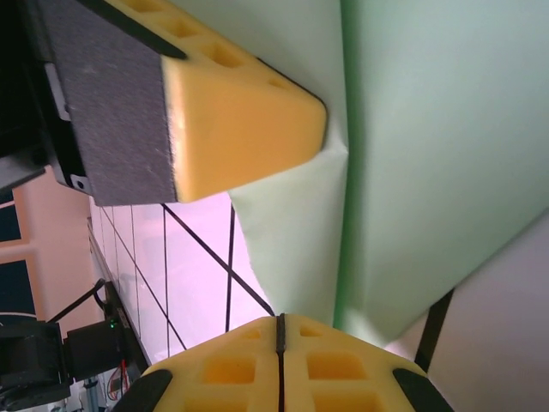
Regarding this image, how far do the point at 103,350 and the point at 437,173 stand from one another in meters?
0.45

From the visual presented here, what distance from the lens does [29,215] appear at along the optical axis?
0.60 meters

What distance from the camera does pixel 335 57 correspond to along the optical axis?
8.7cm

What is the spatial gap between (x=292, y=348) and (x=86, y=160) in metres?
0.07

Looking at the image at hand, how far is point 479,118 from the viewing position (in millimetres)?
68

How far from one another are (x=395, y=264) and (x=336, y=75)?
5.2 centimetres

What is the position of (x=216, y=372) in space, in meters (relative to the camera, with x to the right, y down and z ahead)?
(-0.012, 0.034, 0.071)

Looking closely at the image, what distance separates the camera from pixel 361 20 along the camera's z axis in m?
0.09

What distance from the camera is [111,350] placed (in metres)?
0.41

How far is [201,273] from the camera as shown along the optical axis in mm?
203

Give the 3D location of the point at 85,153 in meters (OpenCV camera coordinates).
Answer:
(-0.049, -0.015, 0.088)

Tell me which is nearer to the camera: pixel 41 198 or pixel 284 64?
pixel 284 64

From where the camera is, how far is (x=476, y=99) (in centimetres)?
6.7

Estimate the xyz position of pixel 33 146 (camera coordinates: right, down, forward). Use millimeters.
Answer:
(-77, -20, 107)

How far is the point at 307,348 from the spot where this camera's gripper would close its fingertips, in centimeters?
2.3

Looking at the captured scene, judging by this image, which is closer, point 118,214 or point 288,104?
point 288,104

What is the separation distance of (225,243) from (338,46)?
111 millimetres

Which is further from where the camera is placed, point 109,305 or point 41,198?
point 41,198

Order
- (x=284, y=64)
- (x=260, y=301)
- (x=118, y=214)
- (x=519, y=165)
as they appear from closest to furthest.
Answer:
1. (x=519, y=165)
2. (x=284, y=64)
3. (x=260, y=301)
4. (x=118, y=214)

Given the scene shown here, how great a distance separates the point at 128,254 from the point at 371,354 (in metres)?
0.36

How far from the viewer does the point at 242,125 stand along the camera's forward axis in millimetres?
77

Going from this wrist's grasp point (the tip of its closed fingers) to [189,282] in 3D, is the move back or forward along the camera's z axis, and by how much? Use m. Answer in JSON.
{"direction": "forward", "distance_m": 0.130}

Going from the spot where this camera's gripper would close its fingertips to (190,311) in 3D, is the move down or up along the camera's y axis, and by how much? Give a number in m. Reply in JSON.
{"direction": "down", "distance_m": 0.034}

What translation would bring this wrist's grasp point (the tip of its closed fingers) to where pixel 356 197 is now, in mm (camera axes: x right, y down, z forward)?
(21, -38, 4)

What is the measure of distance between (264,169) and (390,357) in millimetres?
51

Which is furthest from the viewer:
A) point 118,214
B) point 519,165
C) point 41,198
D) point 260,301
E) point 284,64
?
point 41,198

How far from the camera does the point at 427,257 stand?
0.266 ft
